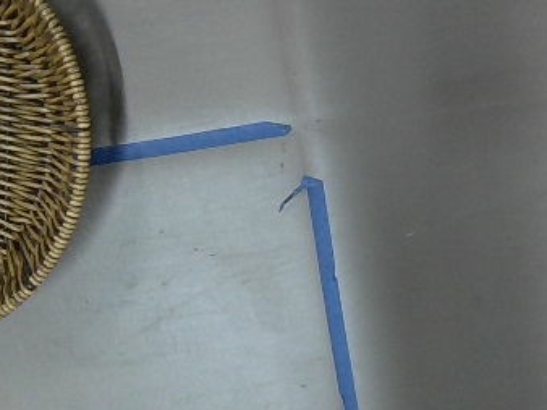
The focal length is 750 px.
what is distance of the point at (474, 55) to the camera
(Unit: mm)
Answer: About 418 mm.
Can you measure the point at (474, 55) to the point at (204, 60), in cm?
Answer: About 15.5 cm.
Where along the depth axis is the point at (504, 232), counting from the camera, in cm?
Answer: About 43.3 cm.
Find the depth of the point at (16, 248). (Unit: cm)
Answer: About 45.7 cm.
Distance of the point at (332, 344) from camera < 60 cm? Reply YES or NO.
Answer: YES.
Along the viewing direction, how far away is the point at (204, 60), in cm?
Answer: About 43.5 cm.
